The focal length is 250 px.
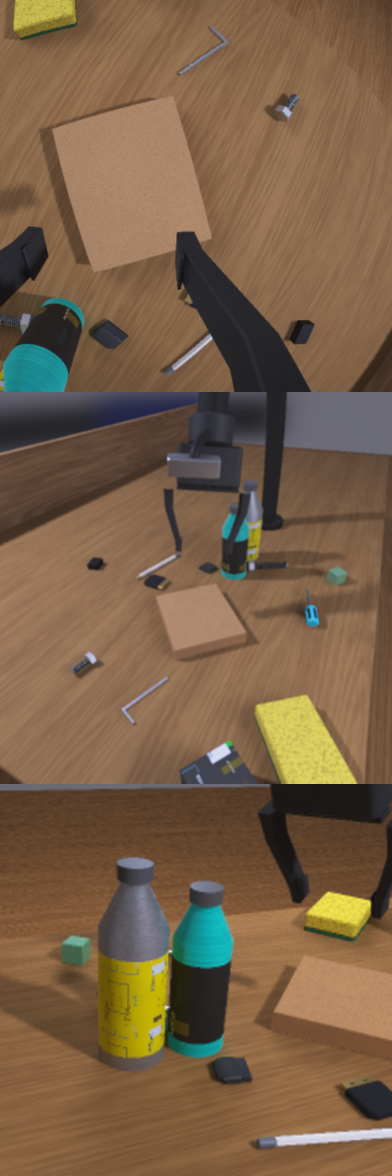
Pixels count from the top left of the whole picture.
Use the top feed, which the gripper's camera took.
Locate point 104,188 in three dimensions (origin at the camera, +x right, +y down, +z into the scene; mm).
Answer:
(-87, -7, 230)

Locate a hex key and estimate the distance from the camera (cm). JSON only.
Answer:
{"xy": [208, 53], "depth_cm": 27.0}

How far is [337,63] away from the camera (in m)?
0.327

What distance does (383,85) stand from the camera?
1.246 metres

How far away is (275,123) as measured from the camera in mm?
299

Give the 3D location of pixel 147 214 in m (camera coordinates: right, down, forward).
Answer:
(-0.047, 0.017, 0.242)

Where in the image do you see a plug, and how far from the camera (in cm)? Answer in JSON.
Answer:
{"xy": [109, 335], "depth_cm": 25.3}

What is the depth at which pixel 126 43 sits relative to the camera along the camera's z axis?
0.249m

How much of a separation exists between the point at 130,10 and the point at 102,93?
0.397 ft

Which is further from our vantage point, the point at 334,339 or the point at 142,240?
the point at 334,339

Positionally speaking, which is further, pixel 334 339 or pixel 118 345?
pixel 334 339

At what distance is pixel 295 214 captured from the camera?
0.312 meters

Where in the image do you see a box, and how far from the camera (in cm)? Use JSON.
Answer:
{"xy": [131, 182], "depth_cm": 23.7}

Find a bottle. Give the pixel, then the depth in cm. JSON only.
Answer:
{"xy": [45, 350], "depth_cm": 15.3}

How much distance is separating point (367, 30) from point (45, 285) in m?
2.090

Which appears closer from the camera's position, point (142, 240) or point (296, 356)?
point (142, 240)

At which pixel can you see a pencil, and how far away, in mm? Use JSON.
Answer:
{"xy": [188, 355], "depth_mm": 280}

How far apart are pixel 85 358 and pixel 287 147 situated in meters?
0.370

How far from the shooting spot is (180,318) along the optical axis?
28.2 cm

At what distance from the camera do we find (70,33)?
9.09 inches

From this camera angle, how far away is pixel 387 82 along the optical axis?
1.262 metres

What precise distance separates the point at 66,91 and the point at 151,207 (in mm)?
158

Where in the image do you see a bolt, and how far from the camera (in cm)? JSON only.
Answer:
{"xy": [11, 320], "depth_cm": 21.4}
